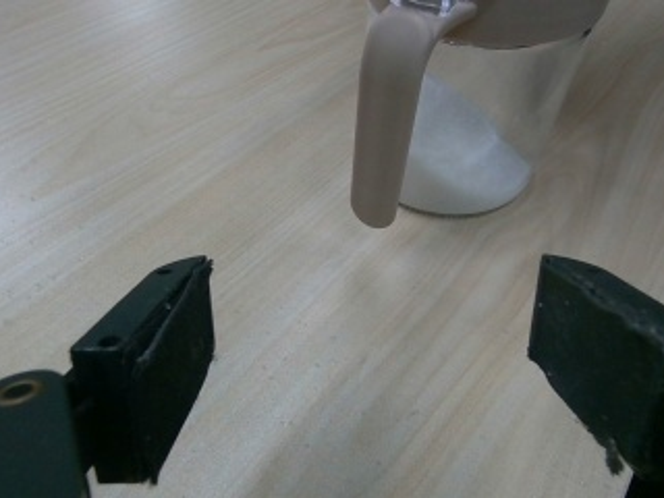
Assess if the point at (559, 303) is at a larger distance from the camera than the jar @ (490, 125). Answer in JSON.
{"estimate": false}

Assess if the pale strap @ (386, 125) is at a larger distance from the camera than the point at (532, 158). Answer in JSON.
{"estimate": false}

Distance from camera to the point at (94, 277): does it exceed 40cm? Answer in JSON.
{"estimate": false}

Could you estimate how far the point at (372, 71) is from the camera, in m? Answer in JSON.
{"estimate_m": 0.122}

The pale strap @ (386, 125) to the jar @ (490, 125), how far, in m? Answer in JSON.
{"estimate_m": 0.056}

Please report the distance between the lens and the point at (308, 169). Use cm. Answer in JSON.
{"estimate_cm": 21.6}

